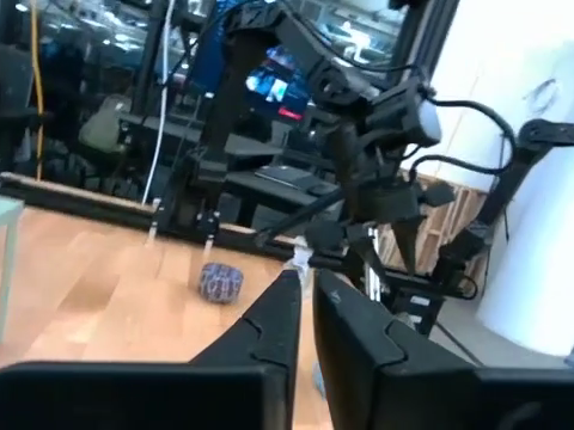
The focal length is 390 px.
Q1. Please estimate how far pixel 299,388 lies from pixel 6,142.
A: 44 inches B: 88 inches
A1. B

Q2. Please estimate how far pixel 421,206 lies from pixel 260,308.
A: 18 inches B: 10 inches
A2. A

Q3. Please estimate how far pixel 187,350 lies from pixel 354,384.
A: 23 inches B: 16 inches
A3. B

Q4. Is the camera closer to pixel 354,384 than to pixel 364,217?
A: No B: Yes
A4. B

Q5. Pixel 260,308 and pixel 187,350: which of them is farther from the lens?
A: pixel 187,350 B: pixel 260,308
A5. A

